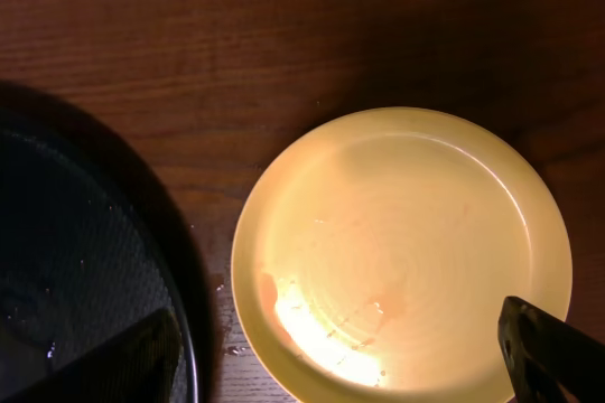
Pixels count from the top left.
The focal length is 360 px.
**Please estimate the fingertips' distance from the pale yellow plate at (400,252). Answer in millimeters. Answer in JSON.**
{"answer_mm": 138}

